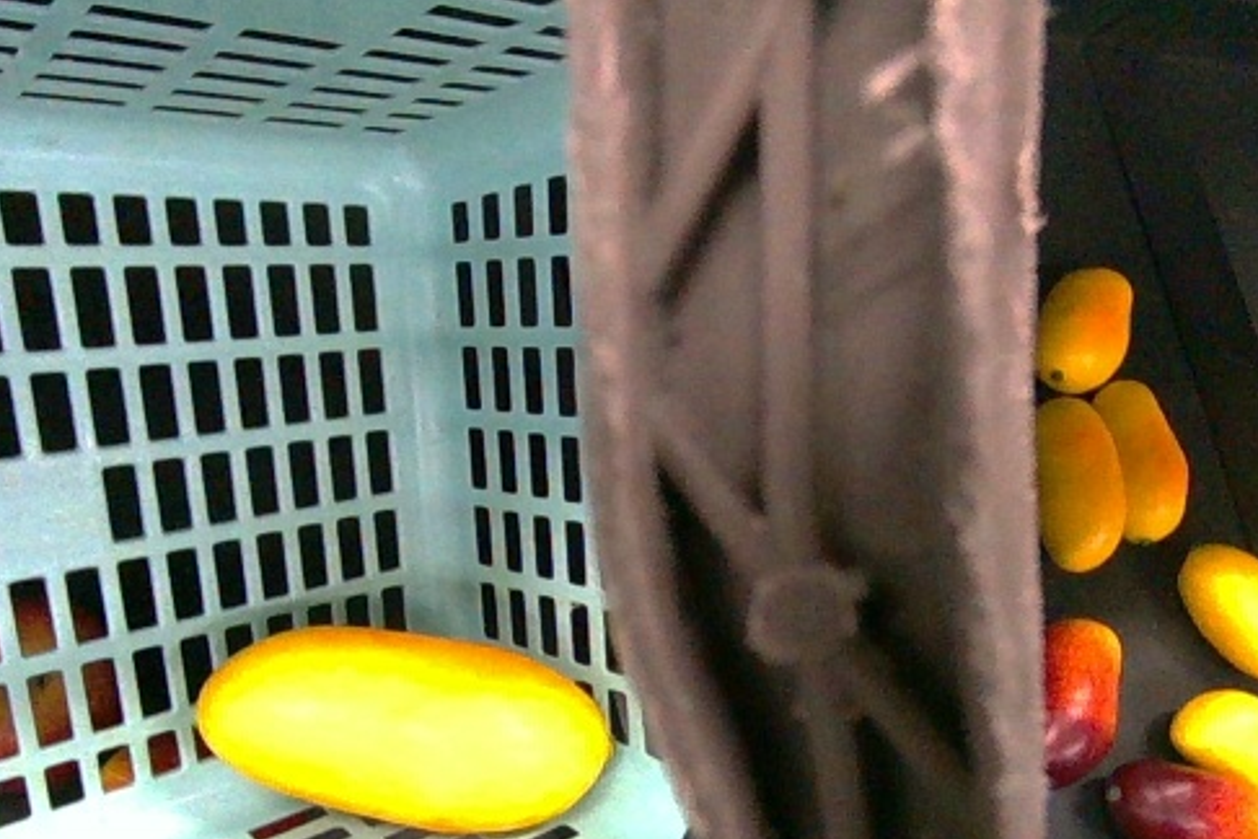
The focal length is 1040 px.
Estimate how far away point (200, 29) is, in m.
0.21
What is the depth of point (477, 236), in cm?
31.1
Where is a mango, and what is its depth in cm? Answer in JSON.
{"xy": [1238, 602], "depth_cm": 67.2}
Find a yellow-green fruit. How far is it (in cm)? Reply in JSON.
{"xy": [425, 731], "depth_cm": 28.5}
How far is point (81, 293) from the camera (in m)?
0.27
